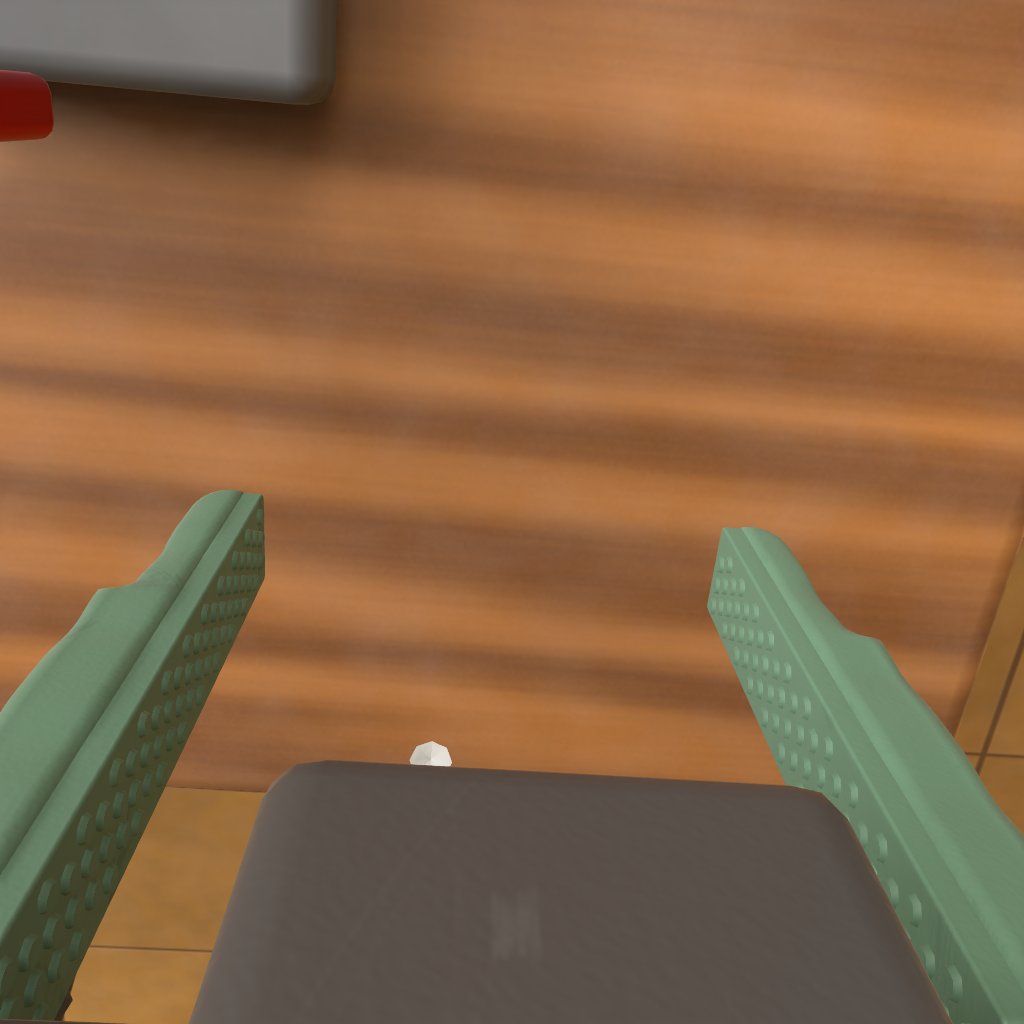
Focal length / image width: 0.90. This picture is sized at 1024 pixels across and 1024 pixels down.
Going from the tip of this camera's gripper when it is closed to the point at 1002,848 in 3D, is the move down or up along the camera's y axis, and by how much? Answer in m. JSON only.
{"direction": "down", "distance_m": 0.027}

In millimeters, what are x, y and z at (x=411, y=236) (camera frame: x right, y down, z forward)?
(-33, -91, 308)

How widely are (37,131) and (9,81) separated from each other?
0.047 ft

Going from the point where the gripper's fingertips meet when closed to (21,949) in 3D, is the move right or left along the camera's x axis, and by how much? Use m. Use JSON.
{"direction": "left", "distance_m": 0.038}

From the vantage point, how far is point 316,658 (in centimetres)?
37.1

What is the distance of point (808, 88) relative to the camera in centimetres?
29.3

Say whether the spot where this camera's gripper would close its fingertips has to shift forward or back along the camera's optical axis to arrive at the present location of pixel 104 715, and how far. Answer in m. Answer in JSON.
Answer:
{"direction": "back", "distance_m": 0.066}

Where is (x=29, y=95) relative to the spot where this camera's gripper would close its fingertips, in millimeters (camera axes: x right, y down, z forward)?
(-101, -97, 33)

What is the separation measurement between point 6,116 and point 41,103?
17 mm

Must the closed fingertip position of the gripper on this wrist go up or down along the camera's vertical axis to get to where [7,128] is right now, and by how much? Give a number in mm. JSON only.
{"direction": "up", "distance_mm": 87}

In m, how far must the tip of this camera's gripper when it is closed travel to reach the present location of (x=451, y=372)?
0.169

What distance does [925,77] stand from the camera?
0.293 metres

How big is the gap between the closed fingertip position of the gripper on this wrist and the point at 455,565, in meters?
0.189

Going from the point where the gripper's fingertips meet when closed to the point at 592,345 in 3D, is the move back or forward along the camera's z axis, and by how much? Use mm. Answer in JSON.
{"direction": "forward", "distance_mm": 156}

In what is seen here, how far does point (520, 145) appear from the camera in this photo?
0.298 meters

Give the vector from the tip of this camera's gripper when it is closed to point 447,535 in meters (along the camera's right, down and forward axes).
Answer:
(-0.021, 0.002, 0.183)

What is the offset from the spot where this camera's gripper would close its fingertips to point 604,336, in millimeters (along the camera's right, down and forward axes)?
(36, -68, 154)

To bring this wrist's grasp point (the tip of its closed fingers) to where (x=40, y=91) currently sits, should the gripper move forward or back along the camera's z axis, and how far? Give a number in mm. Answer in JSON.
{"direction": "forward", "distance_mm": 38}

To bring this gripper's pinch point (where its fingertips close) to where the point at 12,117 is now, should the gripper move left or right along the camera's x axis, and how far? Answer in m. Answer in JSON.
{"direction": "left", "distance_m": 0.101}
